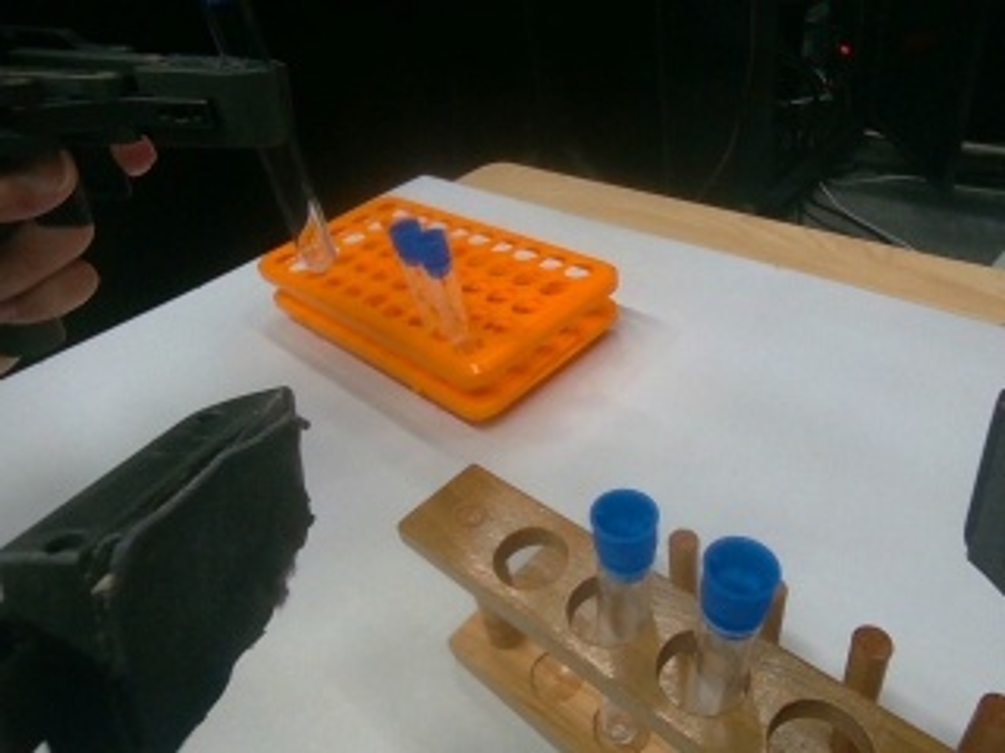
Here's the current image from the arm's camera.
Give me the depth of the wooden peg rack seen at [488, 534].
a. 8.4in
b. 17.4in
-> a. 8.4in
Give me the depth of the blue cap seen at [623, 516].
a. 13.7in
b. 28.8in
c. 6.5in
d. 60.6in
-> c. 6.5in
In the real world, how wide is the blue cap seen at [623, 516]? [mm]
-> 14mm
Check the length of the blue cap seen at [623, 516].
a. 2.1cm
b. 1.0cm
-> a. 2.1cm
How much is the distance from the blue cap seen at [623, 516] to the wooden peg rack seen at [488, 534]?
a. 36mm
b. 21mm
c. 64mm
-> c. 64mm
